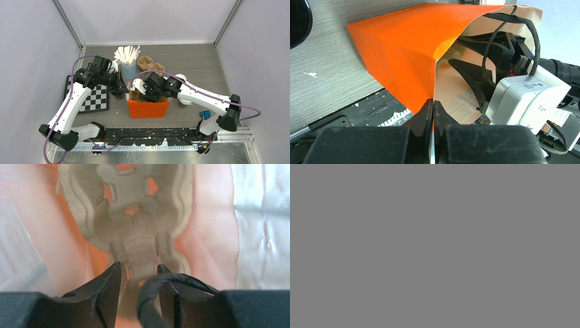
camera range to the pulp cup carrier at (131, 230):
14.3 cm
3D distance between the spot at pixel (84, 204) and the spot at pixel (106, 210):
2.1 cm
depth of the spot at pixel (69, 172):
11.2 cm
camera range to the spot at pixel (84, 204):
12.1 cm
the spot at pixel (180, 296) depth value:
6.9 cm
the spot at pixel (140, 281) camera range:
14.6 cm
straight-line distance the pulp cup carrier at (131, 230) to the spot at pixel (180, 296):
8.8 cm
